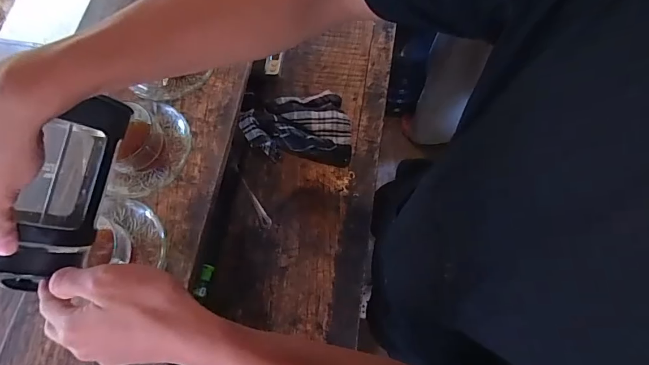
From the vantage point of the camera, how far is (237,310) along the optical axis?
580 mm

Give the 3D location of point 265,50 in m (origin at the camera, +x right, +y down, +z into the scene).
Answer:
(-0.050, -0.111, 0.320)

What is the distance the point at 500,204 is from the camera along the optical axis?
30.1 centimetres

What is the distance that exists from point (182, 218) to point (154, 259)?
0.193 feet

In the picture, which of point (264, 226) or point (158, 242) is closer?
point (158, 242)

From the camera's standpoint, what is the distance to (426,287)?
367mm

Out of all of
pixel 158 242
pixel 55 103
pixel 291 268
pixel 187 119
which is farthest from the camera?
pixel 291 268

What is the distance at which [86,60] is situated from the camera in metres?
0.239

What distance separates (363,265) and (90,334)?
0.389 meters

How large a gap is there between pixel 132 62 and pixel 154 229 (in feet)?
0.887

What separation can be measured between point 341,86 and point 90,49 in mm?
515

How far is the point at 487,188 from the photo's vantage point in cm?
30.8

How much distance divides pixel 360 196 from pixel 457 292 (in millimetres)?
313

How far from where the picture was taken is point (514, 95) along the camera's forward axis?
0.935 ft

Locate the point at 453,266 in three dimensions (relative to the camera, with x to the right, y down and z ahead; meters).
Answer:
(0.114, 0.075, 0.335)

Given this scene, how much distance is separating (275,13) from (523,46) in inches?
7.37

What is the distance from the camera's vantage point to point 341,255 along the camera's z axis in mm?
595

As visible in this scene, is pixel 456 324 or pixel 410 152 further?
pixel 410 152

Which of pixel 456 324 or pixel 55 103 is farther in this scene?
pixel 456 324

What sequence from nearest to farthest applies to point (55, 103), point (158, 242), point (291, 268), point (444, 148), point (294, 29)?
point (55, 103)
point (294, 29)
point (158, 242)
point (291, 268)
point (444, 148)

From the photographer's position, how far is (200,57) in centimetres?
29.2

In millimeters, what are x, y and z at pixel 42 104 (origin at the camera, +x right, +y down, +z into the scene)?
(-175, -48, 235)

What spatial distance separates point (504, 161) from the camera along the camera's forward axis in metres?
0.300
